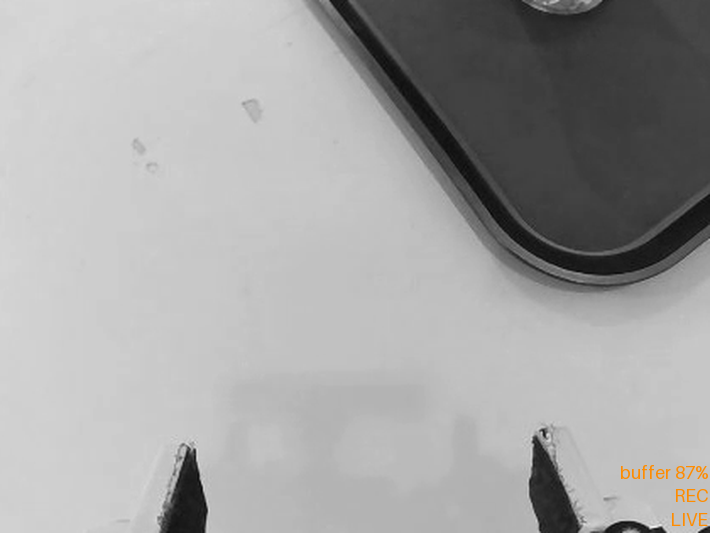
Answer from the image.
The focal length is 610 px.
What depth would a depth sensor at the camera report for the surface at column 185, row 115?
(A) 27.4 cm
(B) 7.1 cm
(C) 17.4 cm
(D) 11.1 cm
(A) 27.4 cm
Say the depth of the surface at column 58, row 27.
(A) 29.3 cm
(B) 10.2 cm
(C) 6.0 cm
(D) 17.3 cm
(A) 29.3 cm
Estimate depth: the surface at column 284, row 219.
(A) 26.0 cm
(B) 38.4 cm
(A) 26.0 cm
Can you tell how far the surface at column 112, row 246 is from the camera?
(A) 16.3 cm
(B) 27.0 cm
(B) 27.0 cm
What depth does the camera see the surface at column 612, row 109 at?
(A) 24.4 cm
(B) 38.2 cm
(A) 24.4 cm
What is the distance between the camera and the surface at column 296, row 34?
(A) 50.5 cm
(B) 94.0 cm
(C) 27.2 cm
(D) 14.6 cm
(C) 27.2 cm
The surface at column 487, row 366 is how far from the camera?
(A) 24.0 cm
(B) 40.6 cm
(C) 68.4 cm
(A) 24.0 cm
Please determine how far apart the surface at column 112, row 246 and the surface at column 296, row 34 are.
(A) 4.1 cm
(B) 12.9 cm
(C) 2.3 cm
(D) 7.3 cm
(B) 12.9 cm
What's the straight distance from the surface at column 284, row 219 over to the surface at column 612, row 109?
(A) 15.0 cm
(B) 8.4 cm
(A) 15.0 cm
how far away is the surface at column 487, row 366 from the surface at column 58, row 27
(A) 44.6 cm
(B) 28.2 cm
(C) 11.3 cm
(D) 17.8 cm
(B) 28.2 cm
